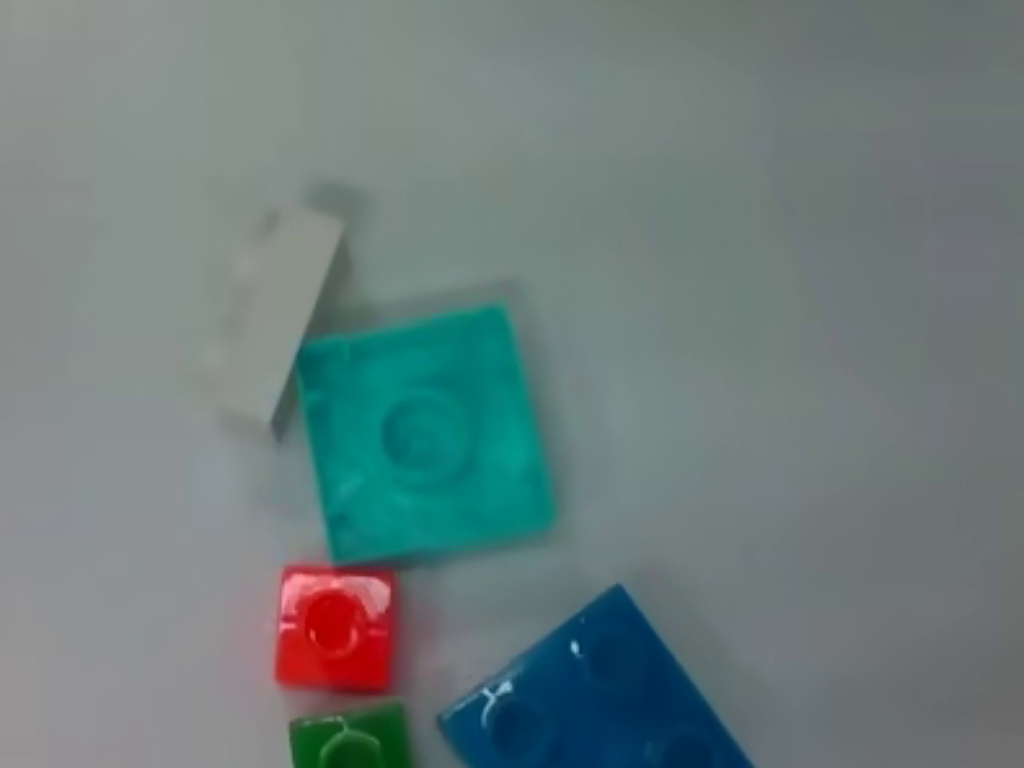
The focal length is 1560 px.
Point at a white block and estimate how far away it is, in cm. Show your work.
Pixel: (285, 267)
Edges: (236, 421), (305, 207)
Span in pixels = √((305 − 236)² + (421 − 207)²) = 225 px
Physical span ≈ 3.3 cm
Distance from the camera = focal length × physical span / span in pixels = 1560 × 3.3 / 225 = 22.9 cm
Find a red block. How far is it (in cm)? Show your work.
Pixel: (332, 611)
Edges: (331, 689), (340, 570)
Span in pixels = √((340 − 331)² + (689 − 570)²) = 119 px
Physical span ≈ 1.6 cm
Distance from the camera = focal length × physical span / span in pixels = 1560 × 1.6 / 119 = 21.0 cm
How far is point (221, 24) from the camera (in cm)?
24.5
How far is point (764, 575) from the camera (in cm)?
22.4
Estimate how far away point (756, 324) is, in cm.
23.4
